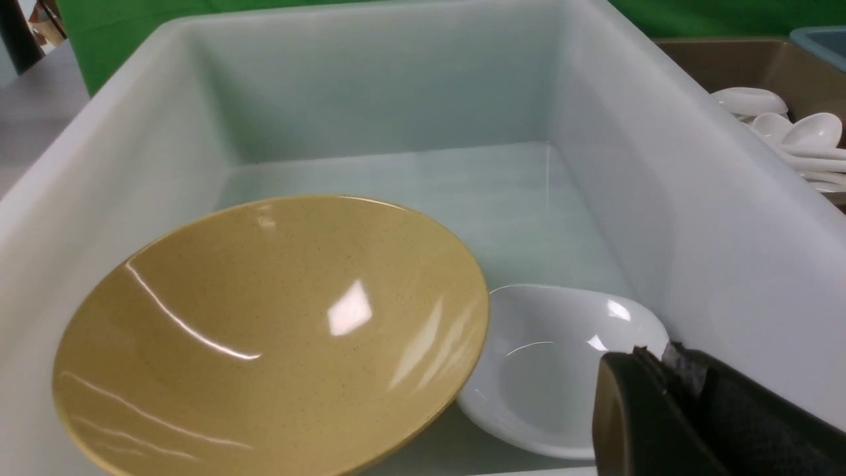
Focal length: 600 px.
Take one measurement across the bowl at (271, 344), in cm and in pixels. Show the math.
Real size ≈ 21.8 cm
Opposite edges: (63, 335), (484, 335)
Size in pixels = 484 − 63 = 421 px
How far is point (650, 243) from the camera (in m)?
0.421
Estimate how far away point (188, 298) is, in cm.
38.2
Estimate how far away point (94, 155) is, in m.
0.379
